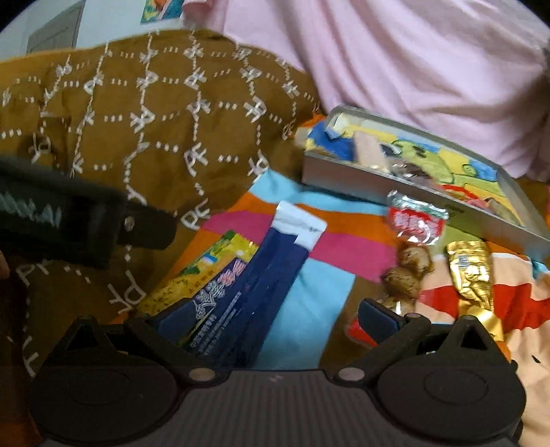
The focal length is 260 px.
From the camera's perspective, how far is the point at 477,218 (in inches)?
7.98

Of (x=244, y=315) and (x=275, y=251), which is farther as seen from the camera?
(x=275, y=251)

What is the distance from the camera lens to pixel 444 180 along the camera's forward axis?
30.6 cm

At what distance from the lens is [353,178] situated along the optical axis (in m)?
0.239

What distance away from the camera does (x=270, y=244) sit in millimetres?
181

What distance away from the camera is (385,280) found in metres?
0.190

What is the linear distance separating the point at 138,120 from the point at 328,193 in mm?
233

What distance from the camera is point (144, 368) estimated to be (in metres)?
0.053

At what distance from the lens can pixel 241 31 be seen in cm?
38.1

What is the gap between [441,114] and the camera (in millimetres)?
358

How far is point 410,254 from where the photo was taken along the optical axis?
0.194 meters

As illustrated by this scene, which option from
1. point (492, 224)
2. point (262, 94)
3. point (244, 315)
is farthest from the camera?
point (262, 94)

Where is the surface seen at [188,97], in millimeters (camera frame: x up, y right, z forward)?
(174, -110, 267)

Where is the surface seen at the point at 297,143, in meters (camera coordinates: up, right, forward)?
(0.096, 0.021, 0.246)

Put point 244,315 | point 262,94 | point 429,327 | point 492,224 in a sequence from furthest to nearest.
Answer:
point 262,94 > point 492,224 > point 244,315 > point 429,327

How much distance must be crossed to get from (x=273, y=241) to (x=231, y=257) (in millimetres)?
34

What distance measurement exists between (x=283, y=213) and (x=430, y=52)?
446 millimetres

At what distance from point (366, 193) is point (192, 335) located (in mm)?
204

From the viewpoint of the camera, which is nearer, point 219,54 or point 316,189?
point 316,189

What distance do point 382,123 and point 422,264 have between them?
0.320 m

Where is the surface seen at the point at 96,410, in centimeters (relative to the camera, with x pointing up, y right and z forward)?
(-3.6, -3.8, 3.4)

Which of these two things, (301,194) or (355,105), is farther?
(355,105)

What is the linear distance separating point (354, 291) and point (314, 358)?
6.2 cm
